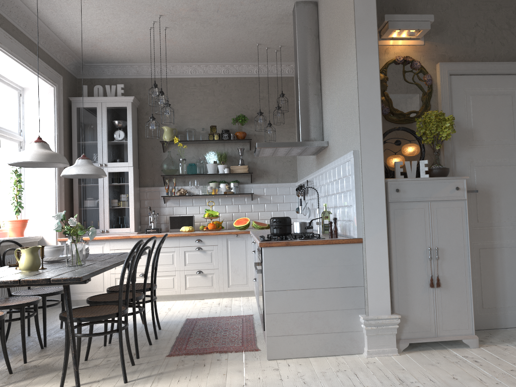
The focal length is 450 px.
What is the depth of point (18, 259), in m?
3.230
